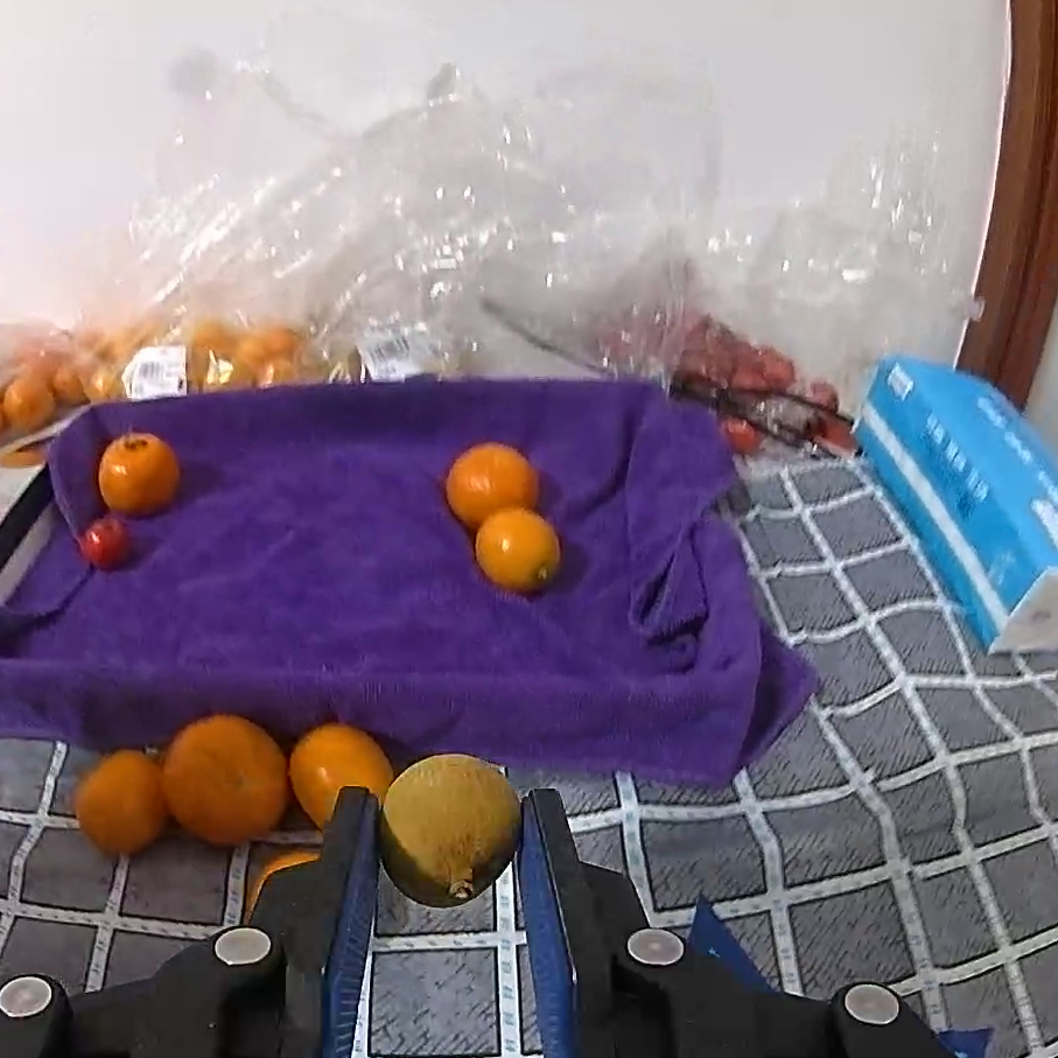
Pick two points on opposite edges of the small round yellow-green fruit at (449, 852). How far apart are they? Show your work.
Physical size ≈ 2.5 cm
Endpoints: (449, 755), (449, 906)
Apparent size = 906 − 755 = 151 px
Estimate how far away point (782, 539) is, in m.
0.312
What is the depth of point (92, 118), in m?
0.375
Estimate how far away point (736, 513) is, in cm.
32.7
